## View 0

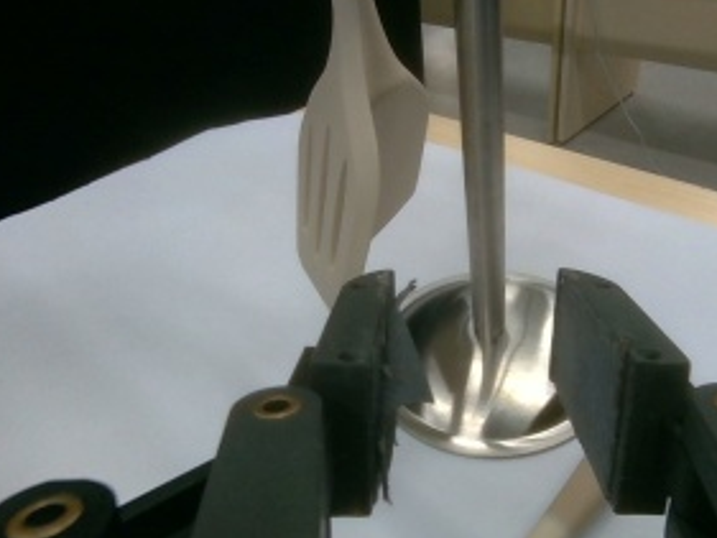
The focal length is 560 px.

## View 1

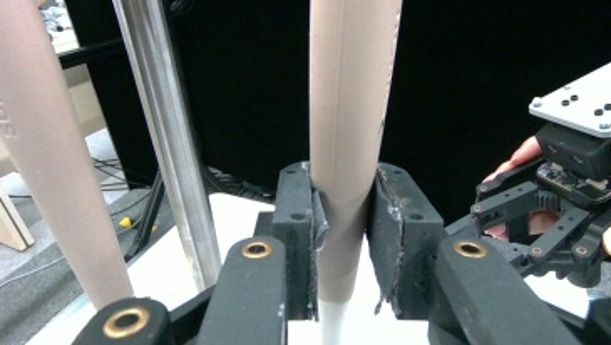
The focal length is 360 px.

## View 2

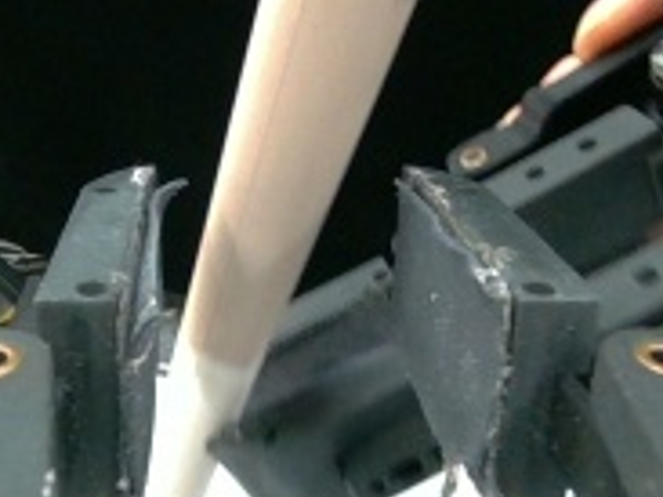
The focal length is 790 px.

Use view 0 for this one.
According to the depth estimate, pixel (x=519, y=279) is 36.7 centimeters from the camera.
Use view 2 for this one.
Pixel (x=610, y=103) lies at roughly 16.3 centimeters from the camera.
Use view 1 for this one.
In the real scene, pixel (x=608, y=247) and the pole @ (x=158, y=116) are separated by 25.8 centimeters, point to point.
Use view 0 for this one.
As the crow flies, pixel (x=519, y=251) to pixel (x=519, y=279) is 4.0 centimeters.
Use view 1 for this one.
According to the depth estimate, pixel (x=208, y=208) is 17.9 centimeters from the camera.
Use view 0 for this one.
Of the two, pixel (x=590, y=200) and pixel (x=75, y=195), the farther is pixel (x=75, y=195).
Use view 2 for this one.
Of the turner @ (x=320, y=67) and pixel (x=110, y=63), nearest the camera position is the turner @ (x=320, y=67).
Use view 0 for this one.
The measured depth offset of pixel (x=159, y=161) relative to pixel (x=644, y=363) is 53.5 centimeters.
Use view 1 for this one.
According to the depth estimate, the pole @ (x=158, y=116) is 14.6 centimeters from the camera.
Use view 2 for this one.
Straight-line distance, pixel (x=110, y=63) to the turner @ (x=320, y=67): 111.6 centimeters.
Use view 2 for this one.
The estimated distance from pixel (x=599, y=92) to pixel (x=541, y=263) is 9.2 centimeters.
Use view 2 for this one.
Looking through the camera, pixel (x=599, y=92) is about 16.2 centimeters away.
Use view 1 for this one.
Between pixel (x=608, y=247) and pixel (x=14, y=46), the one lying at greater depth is pixel (x=608, y=247).
